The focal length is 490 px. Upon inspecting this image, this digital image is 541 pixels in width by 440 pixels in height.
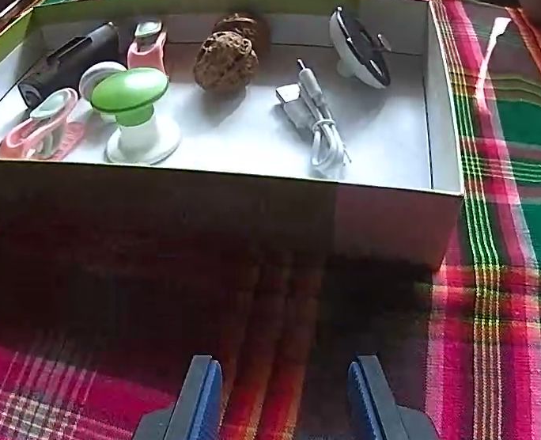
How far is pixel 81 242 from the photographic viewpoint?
0.581 ft

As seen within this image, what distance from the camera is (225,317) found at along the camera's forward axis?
153 mm

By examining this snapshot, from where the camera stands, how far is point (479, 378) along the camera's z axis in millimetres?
132

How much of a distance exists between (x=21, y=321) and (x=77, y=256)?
0.108 ft

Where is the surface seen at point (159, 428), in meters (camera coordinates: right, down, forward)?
(-0.022, 0.041, 0.088)

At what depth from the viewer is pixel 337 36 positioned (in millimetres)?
210

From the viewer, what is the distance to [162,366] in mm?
143

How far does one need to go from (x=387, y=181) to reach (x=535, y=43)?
185mm

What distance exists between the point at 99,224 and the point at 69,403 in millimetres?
69

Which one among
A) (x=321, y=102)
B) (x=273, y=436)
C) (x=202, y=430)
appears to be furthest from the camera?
(x=321, y=102)

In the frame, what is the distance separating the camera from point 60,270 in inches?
6.68

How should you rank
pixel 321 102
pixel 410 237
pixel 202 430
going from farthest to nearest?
1. pixel 321 102
2. pixel 410 237
3. pixel 202 430

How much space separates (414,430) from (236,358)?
0.070 meters

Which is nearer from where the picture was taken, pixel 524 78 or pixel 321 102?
pixel 321 102

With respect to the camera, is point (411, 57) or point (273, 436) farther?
point (411, 57)

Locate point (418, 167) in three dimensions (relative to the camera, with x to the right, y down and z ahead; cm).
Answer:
(6.0, -2.2, 19.1)

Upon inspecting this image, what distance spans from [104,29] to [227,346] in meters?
0.196

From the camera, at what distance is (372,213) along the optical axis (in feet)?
0.473

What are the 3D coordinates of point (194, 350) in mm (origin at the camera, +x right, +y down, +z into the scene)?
(-24, 40, 146)

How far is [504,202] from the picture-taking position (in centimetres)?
17.9

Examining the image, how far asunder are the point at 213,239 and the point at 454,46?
19.7cm

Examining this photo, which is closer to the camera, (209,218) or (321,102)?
(209,218)

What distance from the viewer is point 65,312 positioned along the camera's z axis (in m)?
0.157
